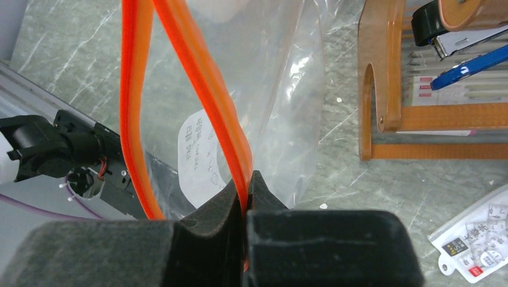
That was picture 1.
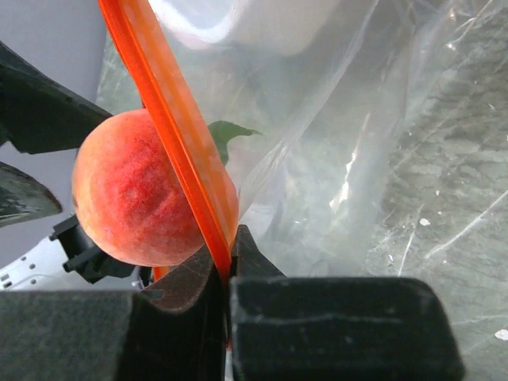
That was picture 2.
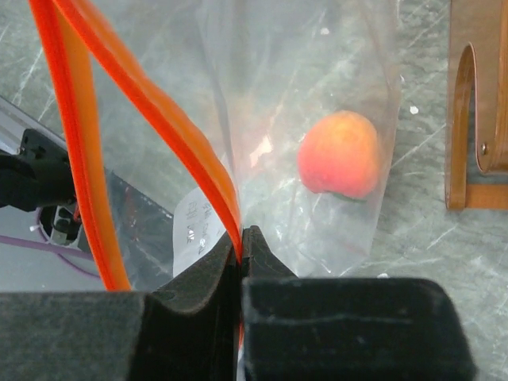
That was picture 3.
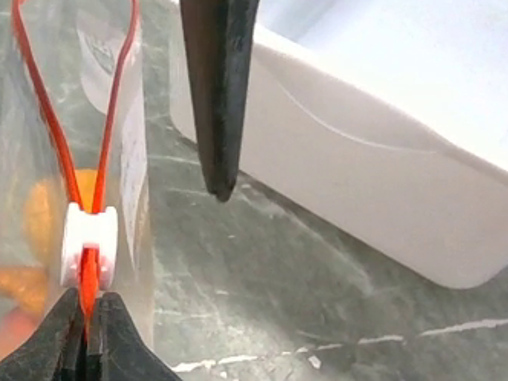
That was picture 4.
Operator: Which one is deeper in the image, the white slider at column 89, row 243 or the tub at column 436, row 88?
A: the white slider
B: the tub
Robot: B
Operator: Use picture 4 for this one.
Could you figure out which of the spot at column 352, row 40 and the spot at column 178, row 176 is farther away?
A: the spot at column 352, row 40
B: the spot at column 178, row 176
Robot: A
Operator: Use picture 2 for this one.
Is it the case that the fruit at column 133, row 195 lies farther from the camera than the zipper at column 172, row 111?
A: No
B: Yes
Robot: B
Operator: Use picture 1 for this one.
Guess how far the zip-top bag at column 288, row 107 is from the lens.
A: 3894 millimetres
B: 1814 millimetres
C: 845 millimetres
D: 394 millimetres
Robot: D
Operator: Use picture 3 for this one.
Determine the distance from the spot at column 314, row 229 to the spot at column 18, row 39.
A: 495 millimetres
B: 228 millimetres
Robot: A
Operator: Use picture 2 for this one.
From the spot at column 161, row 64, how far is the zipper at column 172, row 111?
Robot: 15 millimetres
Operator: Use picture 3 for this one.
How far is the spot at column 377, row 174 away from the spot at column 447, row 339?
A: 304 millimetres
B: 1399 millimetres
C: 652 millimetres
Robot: A
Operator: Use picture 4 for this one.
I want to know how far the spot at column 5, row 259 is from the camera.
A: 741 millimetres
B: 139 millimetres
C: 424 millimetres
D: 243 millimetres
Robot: C
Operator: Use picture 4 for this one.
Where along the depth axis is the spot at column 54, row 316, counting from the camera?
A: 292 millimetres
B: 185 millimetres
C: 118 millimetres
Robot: C
